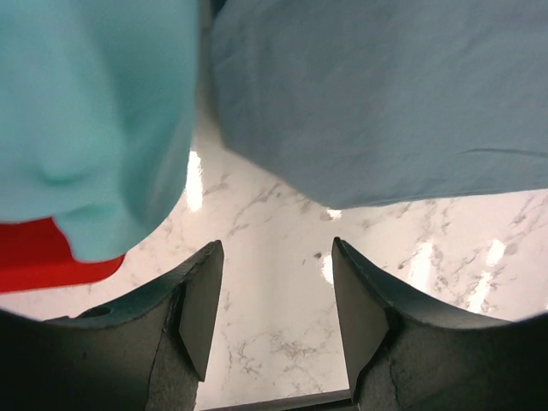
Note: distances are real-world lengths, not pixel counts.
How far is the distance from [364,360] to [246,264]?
0.157m

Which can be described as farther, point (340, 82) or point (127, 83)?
point (340, 82)

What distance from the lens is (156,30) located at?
9.9 centimetres

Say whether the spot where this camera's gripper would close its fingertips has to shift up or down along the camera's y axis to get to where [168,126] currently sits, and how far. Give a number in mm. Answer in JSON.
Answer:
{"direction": "up", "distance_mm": 46}

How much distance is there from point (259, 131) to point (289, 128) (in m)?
0.018

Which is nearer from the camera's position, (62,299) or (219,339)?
(62,299)

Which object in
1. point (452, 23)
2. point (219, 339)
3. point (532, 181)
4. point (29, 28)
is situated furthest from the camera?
point (219, 339)

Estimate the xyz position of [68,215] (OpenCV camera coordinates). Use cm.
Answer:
(-7.3, 0.3, 11.4)

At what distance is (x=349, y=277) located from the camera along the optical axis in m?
0.112

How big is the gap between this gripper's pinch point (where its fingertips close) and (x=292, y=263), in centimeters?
10.3

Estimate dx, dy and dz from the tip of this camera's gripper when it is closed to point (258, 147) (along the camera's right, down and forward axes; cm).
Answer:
(-1.0, -5.3, 4.7)

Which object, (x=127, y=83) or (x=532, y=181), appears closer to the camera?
(x=127, y=83)

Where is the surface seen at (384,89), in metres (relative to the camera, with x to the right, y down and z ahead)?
(0.061, -0.067, 0.191)

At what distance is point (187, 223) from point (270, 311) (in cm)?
10.4

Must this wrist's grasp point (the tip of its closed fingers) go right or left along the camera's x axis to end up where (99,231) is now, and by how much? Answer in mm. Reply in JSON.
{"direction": "left", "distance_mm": 62}

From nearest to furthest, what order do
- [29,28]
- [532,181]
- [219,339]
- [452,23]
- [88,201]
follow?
[29,28]
[88,201]
[452,23]
[532,181]
[219,339]

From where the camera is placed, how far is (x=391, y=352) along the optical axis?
7.1 cm

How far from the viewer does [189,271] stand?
0.106m

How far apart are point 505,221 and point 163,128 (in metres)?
0.260

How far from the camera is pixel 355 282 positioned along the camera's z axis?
10.3 cm

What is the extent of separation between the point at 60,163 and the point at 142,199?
2.7 cm

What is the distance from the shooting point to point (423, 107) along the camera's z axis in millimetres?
200

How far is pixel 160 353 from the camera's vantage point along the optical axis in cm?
7.4

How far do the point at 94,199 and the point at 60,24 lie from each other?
0.169 feet

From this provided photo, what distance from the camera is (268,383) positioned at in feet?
1.056

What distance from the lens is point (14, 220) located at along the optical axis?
0.122 meters

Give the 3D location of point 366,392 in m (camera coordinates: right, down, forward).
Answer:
(0.024, 0.051, 0.092)
